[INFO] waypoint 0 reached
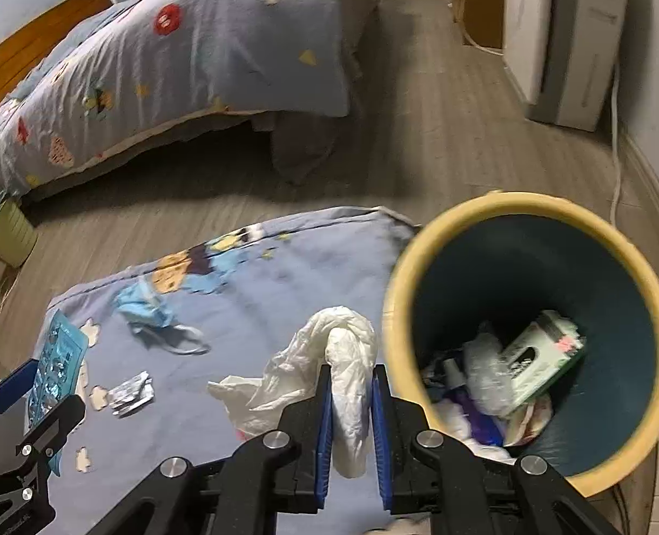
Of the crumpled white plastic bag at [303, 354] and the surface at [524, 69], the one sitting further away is the surface at [524, 69].
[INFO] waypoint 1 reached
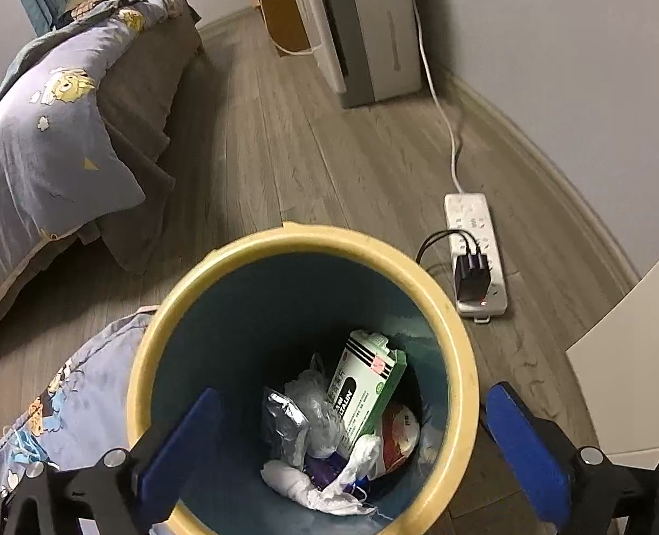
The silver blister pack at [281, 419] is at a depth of 306mm.
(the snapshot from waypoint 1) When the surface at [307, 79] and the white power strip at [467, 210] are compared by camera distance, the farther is the surface at [307, 79].
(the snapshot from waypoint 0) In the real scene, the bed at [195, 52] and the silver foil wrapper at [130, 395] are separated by 623mm, point to point.
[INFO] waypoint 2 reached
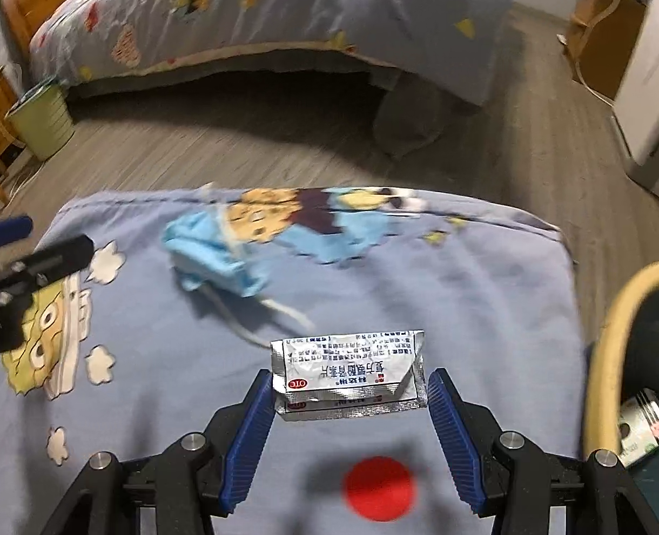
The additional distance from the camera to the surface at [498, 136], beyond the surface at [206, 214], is 444mm.
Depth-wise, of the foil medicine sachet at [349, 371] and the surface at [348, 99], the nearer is the foil medicine sachet at [349, 371].
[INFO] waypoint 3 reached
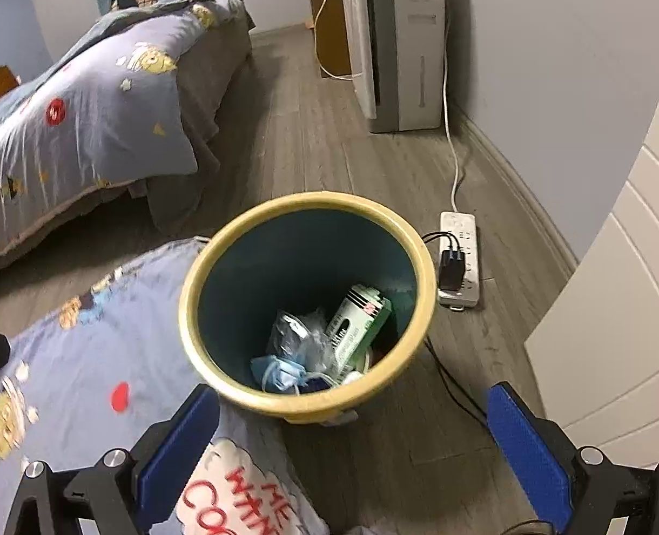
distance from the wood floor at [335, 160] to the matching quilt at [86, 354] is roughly 786mm
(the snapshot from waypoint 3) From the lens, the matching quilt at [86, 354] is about 346mm away.
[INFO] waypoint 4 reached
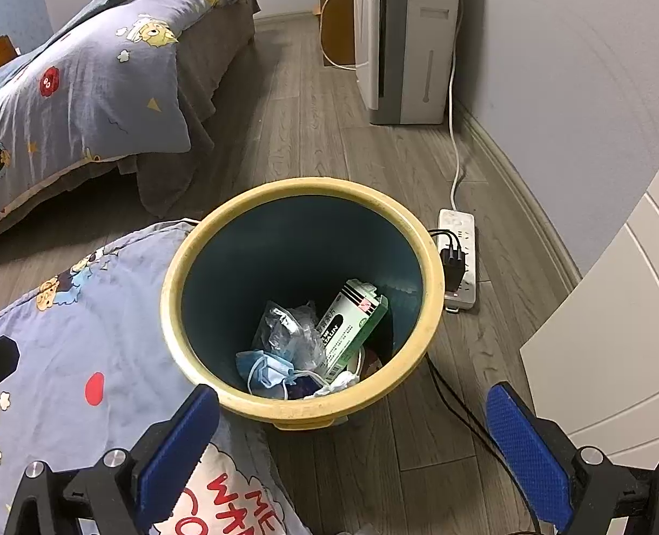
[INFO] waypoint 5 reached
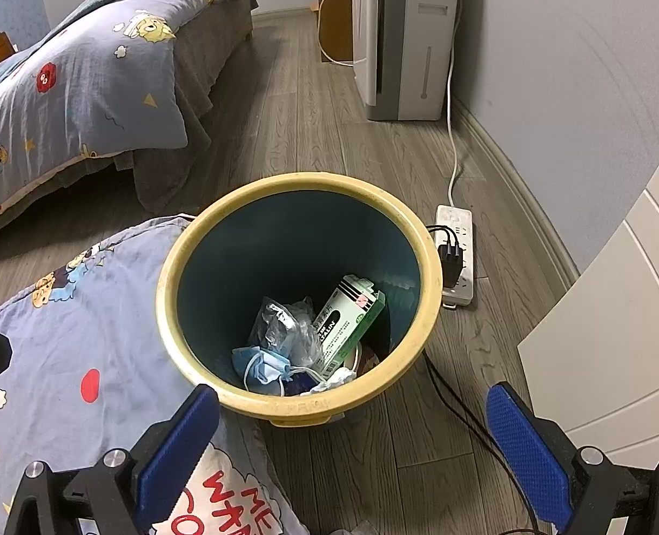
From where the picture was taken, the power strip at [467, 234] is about 621mm away.
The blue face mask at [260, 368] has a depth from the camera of 346mm.
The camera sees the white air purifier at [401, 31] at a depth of 713mm.
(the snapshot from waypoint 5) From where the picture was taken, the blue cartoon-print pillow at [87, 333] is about 297mm away.
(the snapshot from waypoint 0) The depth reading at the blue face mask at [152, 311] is 285mm.
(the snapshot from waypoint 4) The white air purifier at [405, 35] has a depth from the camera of 723mm.
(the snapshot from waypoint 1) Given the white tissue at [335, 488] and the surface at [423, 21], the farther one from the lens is the surface at [423, 21].
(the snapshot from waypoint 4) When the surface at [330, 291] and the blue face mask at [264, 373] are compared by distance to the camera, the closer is the blue face mask at [264, 373].
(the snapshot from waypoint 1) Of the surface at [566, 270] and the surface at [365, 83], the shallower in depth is the surface at [566, 270].
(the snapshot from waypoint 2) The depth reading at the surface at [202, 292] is 218mm.
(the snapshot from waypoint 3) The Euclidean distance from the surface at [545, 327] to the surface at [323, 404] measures 377mm.
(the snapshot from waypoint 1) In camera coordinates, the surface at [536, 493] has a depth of 59mm.
